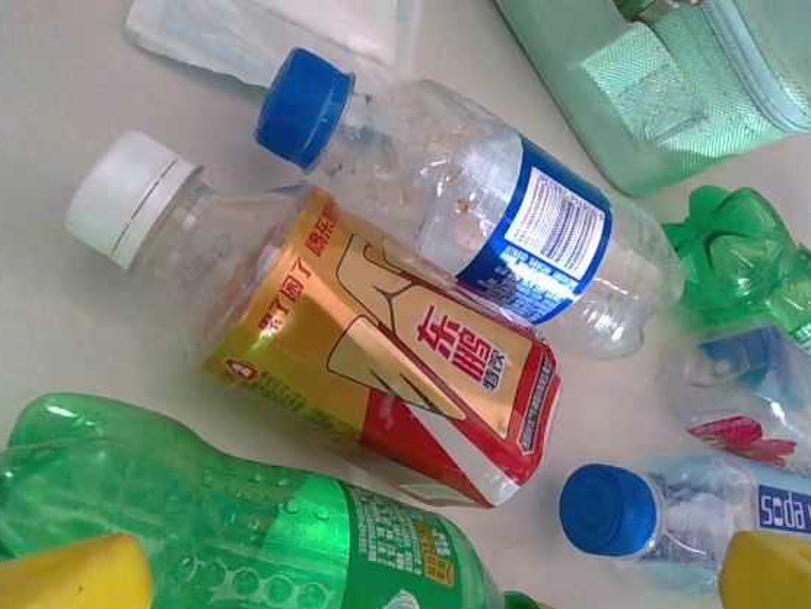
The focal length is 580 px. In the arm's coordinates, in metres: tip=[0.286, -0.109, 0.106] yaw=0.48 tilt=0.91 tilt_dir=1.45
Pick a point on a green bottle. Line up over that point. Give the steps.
Green bottle: at (320, 586)
Going straight down, the gripper lands at: (338, 551)
Offset right in the image ≈ -0.004 m
Offset up in the image ≈ -0.007 m
Image right, in the arm's axes = (cos(yaw), sin(yaw)) = (cos(0.48), sin(0.48)) = (0.887, 0.462)
Image up, in the arm's axes = (-sin(yaw), cos(yaw)) = (-0.462, 0.887)
Move = offset right * image right + offset up * image up = -0.004 * (0.887, 0.462) + (-0.007) * (-0.462, 0.887) = (0.000, -0.008) m
New position = tip + move = (0.286, -0.109) + (0.000, -0.008) = (0.286, -0.117) m
Distance to move = sqrt(0.000^2 + (-0.008)^2) = 0.008 m
Lined up before moving (within 0.02 m)? 0.008 < 0.02, so yes
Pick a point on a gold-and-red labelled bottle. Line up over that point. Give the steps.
Gold-and-red labelled bottle: at (378, 367)
Going straight down, the gripper lands at: (338, 551)
Offset right in the image ≈ 0.010 m
Offset up in the image ≈ 0.041 m
Image right, in the arm's axes = (cos(yaw), sin(yaw)) = (cos(0.48), sin(0.48)) = (0.887, 0.462)
Image up, in the arm's axes = (-sin(yaw), cos(yaw)) = (-0.462, 0.887)
Move = offset right * image right + offset up * image up = 0.010 * (0.887, 0.462) + 0.041 * (-0.462, 0.887) = (-0.010, 0.041) m
New position = tip + move = (0.286, -0.109) + (-0.010, 0.041) = (0.276, -0.068) m
Distance to move = sqrt((-0.010)^2 + 0.041^2) = 0.042 m
Lined up before moving (within 0.02 m)? 0.042 >= 0.02, so no
